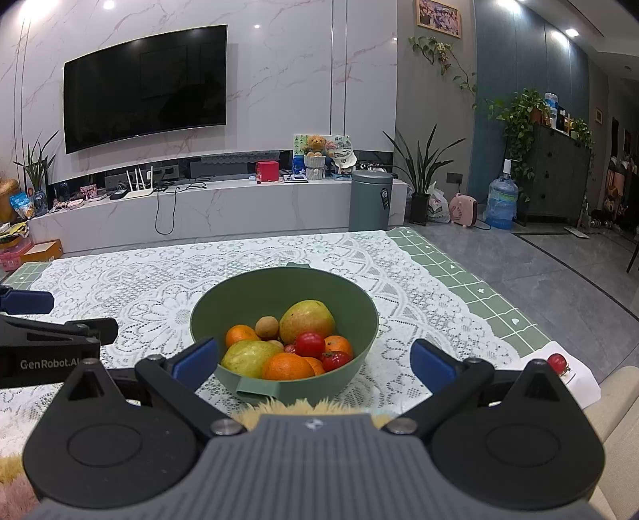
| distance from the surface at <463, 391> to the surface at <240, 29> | 2.18 metres |
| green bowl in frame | Yes |
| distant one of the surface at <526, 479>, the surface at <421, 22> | The surface at <421, 22> |
